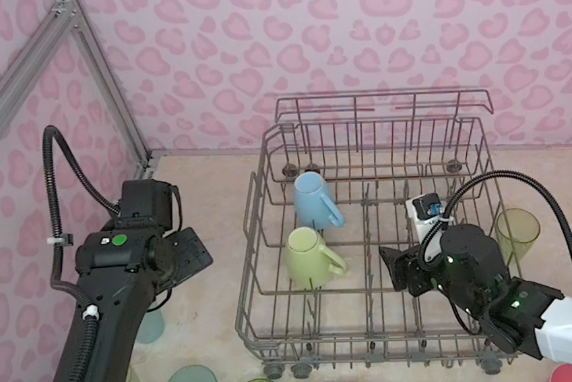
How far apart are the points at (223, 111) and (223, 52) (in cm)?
15.6
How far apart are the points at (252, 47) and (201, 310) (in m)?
0.54
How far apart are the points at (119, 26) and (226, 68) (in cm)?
21.8
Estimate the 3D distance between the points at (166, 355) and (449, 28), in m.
0.83
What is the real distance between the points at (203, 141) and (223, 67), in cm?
21.9
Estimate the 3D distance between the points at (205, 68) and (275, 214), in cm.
34.8
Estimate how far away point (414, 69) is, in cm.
109.3
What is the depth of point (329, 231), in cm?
104.9
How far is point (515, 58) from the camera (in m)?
1.08
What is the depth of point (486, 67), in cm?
109.4
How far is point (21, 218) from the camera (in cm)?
85.0
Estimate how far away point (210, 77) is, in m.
1.10
